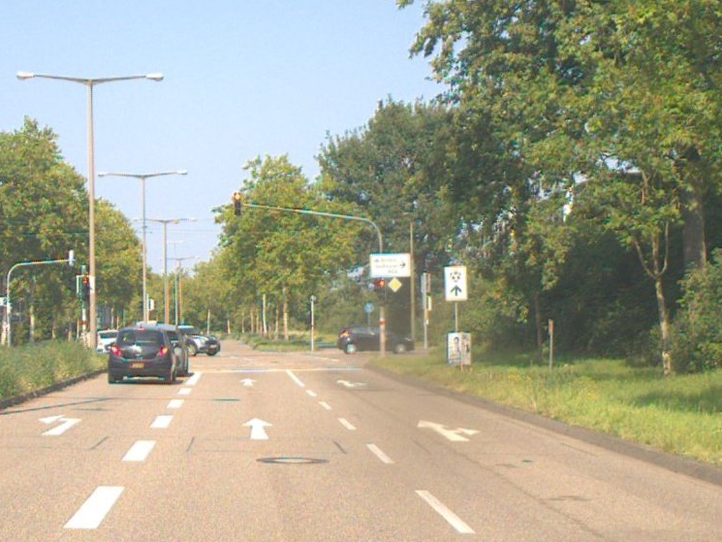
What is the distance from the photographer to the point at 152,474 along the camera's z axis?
15869 mm

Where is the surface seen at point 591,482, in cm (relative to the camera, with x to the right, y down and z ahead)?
(231, 203, 1590)

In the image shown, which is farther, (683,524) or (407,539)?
(683,524)

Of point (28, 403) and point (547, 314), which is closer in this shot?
point (28, 403)

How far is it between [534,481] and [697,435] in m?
2.98

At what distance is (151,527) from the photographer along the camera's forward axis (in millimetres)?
11758

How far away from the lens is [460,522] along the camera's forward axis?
40.7 ft

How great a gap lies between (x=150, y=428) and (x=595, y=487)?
9.57 meters

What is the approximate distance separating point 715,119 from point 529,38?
20.7m

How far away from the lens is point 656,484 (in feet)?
51.5

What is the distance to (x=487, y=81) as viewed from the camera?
40.8m

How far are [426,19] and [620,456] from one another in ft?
76.4

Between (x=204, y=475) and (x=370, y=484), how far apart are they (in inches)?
70.6

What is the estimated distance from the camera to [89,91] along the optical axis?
56754 millimetres

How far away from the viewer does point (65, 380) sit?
38.6 m

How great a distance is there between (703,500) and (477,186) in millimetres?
30292

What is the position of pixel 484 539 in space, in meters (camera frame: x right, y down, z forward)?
(0.88, 1.86, 11.40)

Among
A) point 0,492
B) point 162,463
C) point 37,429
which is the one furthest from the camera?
point 37,429

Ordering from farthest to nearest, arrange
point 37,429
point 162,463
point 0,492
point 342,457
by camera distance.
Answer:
1. point 37,429
2. point 342,457
3. point 162,463
4. point 0,492

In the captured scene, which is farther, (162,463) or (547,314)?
(547,314)

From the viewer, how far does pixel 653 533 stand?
39.0ft

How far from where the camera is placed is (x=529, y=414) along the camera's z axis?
2647cm

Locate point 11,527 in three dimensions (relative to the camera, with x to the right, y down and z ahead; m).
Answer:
(-2.61, 1.83, 11.49)
